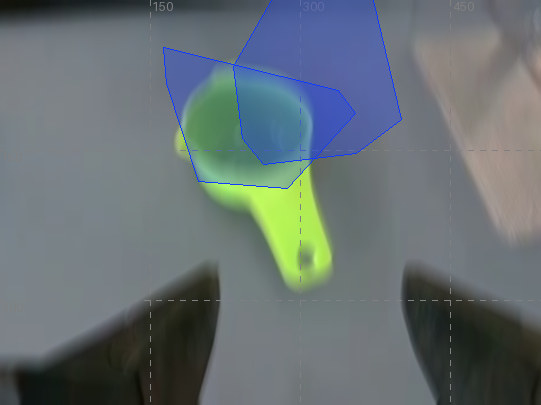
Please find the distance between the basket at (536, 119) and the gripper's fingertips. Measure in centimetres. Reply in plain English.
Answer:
It's 26.1 cm.
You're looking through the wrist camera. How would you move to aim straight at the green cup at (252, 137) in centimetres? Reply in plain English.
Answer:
About 2.8 cm to the left and 1.7 cm up.
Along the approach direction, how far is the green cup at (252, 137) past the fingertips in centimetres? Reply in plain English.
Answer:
Around 16.8 cm to go.
